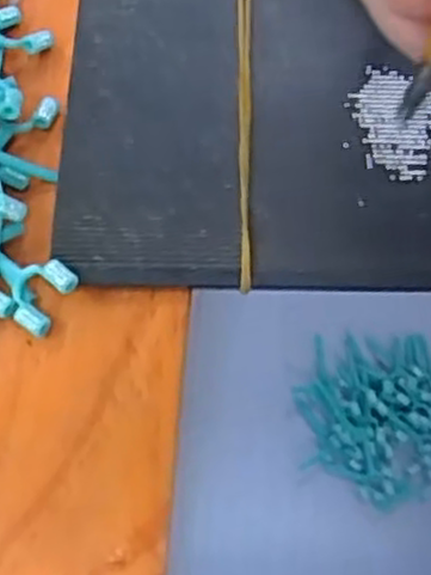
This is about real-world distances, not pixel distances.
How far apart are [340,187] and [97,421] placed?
0.081 m

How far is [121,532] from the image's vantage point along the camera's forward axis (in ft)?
0.644

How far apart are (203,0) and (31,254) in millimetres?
84

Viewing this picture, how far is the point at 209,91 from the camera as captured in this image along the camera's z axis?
0.222 metres

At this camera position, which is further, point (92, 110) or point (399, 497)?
point (399, 497)

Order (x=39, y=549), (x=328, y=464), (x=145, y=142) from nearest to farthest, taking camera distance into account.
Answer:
(x=39, y=549) → (x=145, y=142) → (x=328, y=464)

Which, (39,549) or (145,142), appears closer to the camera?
(39,549)

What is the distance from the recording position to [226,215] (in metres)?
0.212

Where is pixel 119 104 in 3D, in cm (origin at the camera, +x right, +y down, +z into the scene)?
(-2.5, -4.8, 22.0)

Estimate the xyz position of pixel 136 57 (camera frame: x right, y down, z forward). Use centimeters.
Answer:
(-2.1, -6.2, 22.3)

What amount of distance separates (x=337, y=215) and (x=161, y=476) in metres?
0.074

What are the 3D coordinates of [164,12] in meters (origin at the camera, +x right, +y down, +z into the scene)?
(-0.015, -0.076, 0.228)

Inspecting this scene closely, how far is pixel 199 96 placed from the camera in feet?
0.726

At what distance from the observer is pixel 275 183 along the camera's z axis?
0.214m

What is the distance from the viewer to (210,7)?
8.97 inches

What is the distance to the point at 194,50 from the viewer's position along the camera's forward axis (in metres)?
0.225

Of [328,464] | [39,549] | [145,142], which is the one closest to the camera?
[39,549]

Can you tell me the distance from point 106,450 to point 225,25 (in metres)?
0.114

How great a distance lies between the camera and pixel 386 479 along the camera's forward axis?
0.442 meters

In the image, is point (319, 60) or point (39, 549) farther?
point (319, 60)

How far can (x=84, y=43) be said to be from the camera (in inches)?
8.88

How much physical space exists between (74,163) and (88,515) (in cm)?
8.3

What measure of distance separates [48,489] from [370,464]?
27.1 cm
